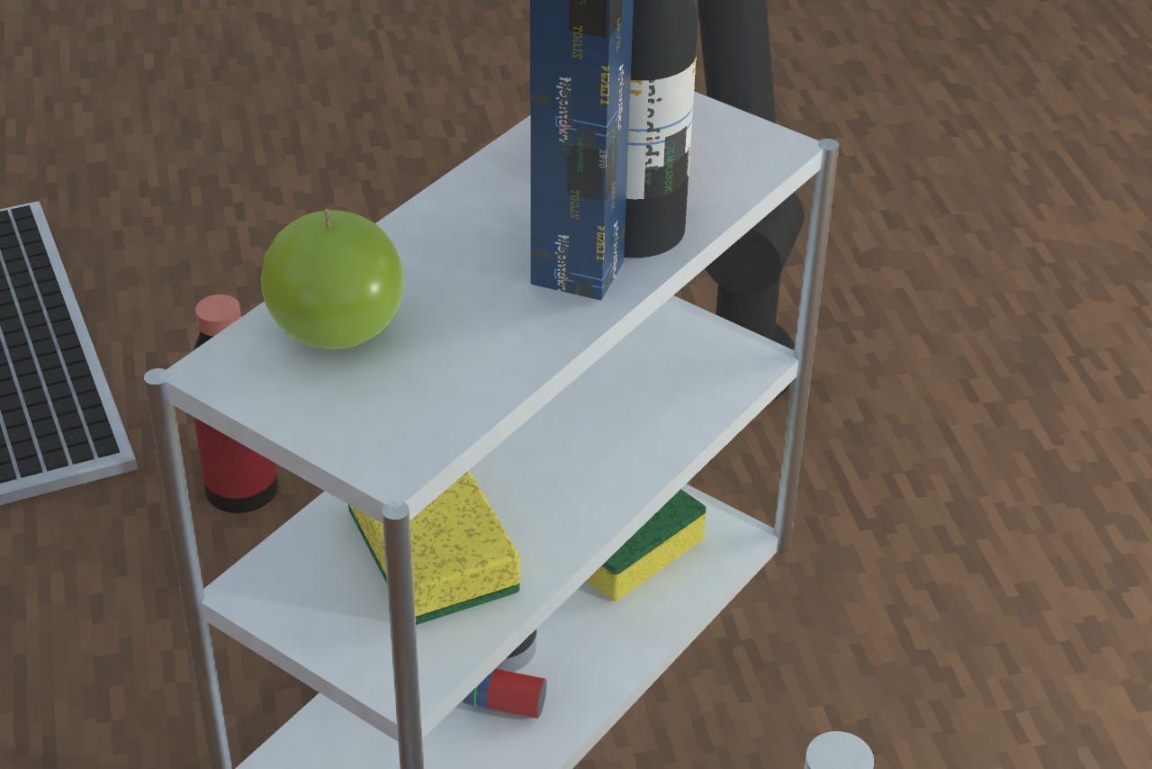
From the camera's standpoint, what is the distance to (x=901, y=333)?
1590 millimetres

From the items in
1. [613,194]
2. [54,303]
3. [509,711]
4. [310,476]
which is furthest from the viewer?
[54,303]

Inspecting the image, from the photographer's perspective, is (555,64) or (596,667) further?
(596,667)

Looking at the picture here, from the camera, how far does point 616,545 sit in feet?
3.81

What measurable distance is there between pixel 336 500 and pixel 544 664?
8.20 inches

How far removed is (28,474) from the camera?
142.5cm

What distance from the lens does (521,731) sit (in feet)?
4.10

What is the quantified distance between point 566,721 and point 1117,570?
42.3cm

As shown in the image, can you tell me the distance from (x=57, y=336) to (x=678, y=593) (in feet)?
1.82

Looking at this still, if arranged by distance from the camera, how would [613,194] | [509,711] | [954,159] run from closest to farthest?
[613,194] < [509,711] < [954,159]

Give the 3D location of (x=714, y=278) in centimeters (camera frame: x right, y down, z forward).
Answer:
(10.3, -7.9, 145.1)

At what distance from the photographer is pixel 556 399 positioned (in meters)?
1.25

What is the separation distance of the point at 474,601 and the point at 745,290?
0.43 m

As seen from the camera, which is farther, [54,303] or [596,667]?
[54,303]

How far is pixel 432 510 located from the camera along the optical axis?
112.4cm

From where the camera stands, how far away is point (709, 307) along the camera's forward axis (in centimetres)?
161.3

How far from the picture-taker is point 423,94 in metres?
1.86

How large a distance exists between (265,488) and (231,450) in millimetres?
50

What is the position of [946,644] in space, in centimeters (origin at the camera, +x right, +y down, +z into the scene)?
(25.4, 17.8, 133.2)

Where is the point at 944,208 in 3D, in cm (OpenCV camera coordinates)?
(32.7, -15.6, 172.6)

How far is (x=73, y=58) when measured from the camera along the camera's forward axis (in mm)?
1899

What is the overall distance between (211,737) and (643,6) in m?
0.52

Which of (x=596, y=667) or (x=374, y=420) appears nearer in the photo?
(x=374, y=420)
